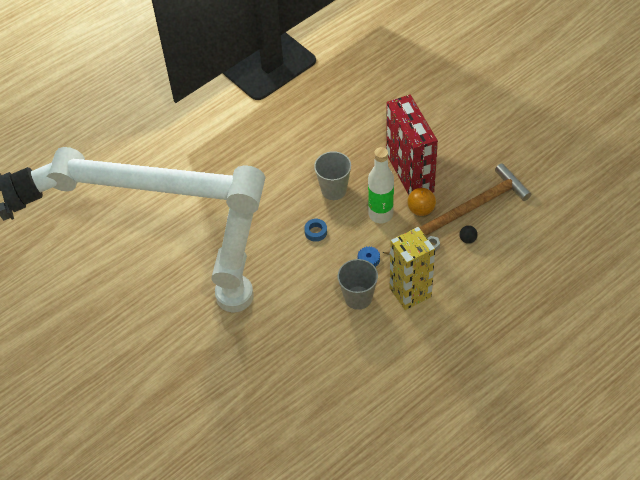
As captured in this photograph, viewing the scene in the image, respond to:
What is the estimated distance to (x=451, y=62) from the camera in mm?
2972

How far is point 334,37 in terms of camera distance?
3.044 metres

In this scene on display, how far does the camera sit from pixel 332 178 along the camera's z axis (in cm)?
274.8

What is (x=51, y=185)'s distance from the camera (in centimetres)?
241.5

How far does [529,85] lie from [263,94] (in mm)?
697

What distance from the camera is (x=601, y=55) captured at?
296.4 cm

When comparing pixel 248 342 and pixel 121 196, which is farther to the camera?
pixel 121 196

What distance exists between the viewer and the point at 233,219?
7.469ft

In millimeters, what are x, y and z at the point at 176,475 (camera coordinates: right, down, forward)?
(-300, 492, 2324)

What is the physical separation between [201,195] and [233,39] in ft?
2.295

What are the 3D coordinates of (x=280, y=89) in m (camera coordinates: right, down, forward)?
(-0.104, -0.398, 2.941)

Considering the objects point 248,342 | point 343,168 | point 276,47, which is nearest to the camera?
point 248,342

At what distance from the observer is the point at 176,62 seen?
2722 mm

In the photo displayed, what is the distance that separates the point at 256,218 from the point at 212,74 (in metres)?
0.417

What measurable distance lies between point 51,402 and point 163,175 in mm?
576

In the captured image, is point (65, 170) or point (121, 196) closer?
point (65, 170)

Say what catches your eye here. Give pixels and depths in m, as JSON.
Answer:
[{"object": "box", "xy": [411, 268], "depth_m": 2.402}, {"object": "monitor", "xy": [233, 43], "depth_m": 2.827}]

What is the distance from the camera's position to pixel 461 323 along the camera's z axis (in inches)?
98.69
